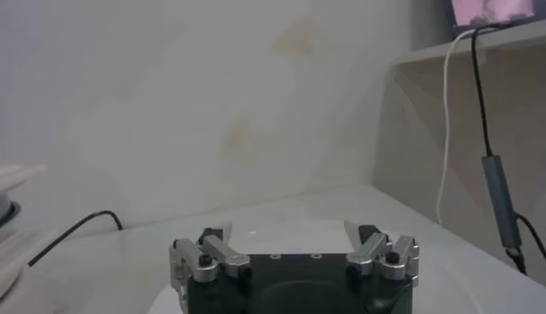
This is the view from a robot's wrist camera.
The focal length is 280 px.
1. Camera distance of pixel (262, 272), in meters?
0.151
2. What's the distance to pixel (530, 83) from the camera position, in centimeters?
60.5
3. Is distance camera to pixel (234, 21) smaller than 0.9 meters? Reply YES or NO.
YES.
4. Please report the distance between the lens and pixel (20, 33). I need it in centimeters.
49.6
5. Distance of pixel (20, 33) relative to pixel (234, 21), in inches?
14.5
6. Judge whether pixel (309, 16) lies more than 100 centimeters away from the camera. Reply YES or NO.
NO.
